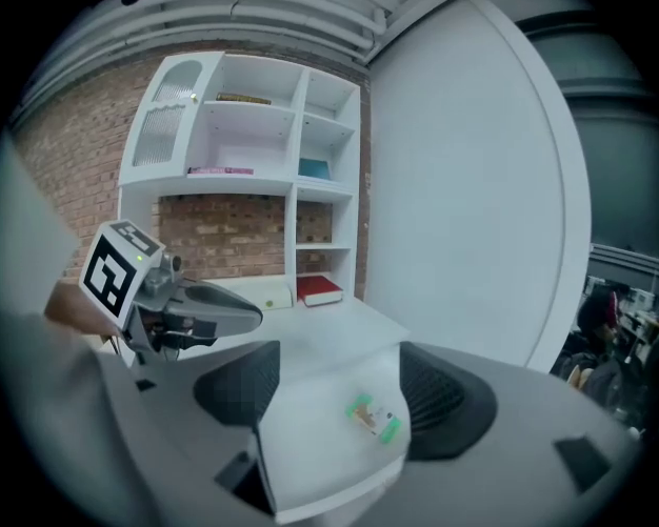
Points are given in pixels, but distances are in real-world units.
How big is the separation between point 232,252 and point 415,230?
990mm

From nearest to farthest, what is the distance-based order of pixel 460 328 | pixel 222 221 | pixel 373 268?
1. pixel 460 328
2. pixel 222 221
3. pixel 373 268

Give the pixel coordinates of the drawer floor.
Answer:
(312, 444)

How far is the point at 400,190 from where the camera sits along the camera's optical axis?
0.828m

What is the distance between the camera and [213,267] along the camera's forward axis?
765mm

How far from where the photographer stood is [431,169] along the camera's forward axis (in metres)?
0.632

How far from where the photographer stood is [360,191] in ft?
3.482

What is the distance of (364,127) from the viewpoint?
0.988 metres

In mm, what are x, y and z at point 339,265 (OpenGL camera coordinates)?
(53, -11, -843)

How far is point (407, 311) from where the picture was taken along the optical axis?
0.823 metres

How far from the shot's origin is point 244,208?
782 mm

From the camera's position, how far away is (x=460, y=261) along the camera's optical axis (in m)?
0.553

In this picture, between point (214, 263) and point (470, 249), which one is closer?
point (470, 249)

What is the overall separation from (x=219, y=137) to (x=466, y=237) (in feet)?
4.116

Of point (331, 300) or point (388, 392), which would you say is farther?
point (331, 300)

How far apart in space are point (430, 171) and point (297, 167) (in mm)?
629

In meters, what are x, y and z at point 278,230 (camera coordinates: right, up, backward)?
(-0.292, 0.187, -0.879)

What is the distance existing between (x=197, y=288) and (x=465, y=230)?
820 millimetres
